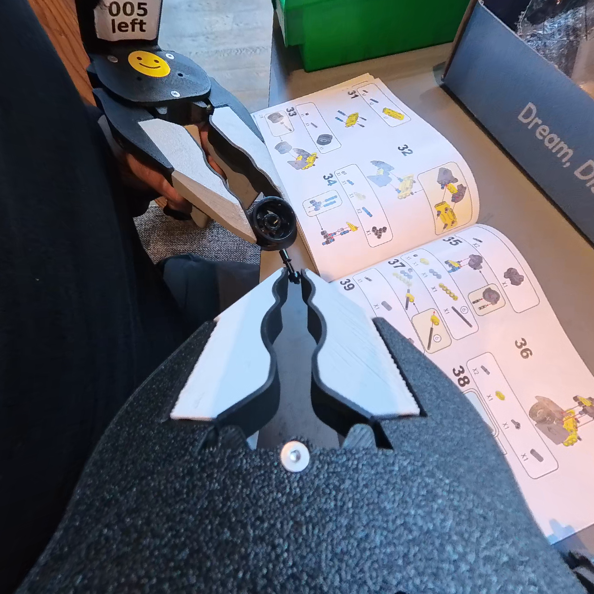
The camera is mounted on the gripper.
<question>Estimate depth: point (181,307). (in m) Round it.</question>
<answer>Roughly 0.33 m.</answer>
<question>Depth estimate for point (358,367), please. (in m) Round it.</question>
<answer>The camera is 0.08 m from point (358,367).</answer>
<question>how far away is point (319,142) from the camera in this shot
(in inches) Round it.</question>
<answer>Approximately 8 in.</answer>
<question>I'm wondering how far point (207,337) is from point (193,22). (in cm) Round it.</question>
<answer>About 218 cm.</answer>
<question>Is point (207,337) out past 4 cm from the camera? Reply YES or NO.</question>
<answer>YES</answer>
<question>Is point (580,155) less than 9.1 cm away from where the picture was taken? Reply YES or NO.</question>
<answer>NO</answer>
